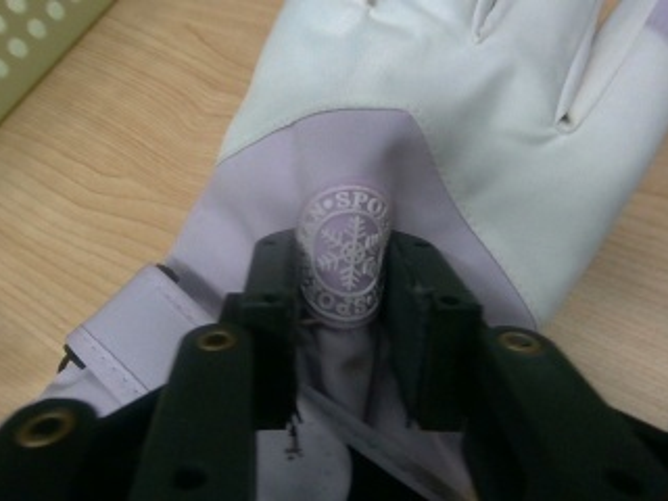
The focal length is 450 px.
If this image were shown on a transparent display and viewed from its front, is the round embossed lilac badge located at (343, 230) to the right or left of the glove located at (472, 115)? Return JSON.
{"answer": "left"}
Of the glove located at (472, 115) and the round embossed lilac badge located at (343, 230), how many sit further left in the photo than the round embossed lilac badge located at (343, 230): one or none? Return JSON.
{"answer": "none"}
